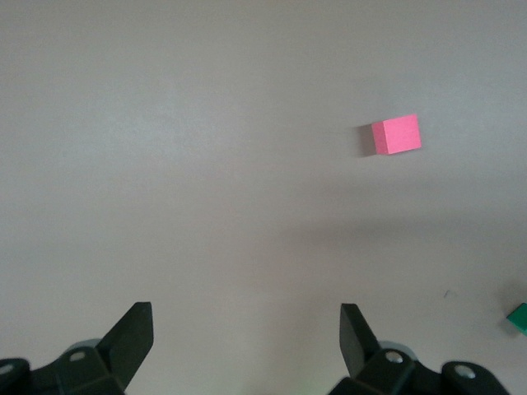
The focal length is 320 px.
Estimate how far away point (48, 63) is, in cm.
58.6
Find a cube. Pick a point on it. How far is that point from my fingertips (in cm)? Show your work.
Where the fingertips would meet: pixel (246, 321), depth ≈ 16.4 cm
Cube: pixel (396, 135), depth ≈ 55.1 cm
Ahead = object depth - fingertip depth = 55.1 - 16.4 = 38.7 cm
Right of the fingertips ≈ 23.6 cm
Down from the fingertips ≈ -17.6 cm
Distance = sqrt(ahead^2 + right^2 + down^2) = sqrt(38.7^2 + 23.6^2 + (-17.6)^2) = 48.6 cm
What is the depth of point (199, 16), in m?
0.57
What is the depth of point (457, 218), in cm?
63.6
